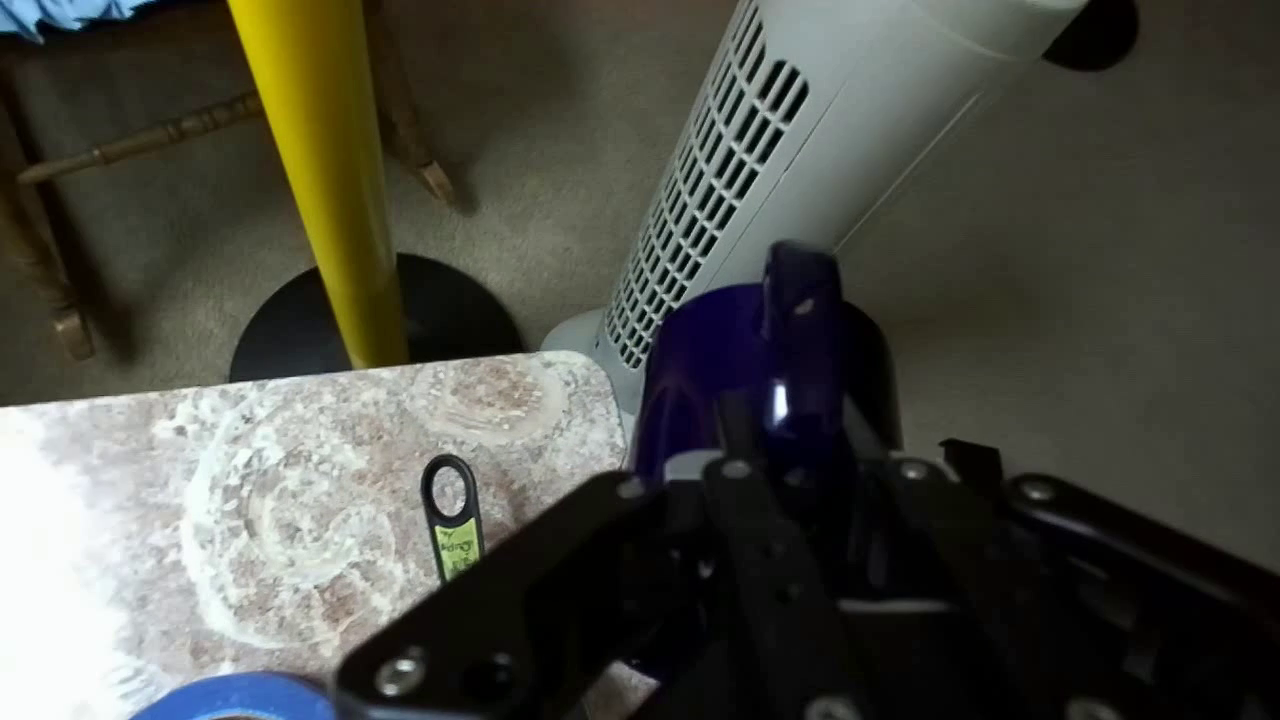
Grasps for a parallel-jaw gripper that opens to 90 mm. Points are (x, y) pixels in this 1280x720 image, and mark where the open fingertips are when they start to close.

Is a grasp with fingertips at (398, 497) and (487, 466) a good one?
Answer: Yes

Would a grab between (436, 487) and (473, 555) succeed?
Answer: No

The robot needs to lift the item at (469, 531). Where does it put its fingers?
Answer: [[403, 530], [500, 501]]

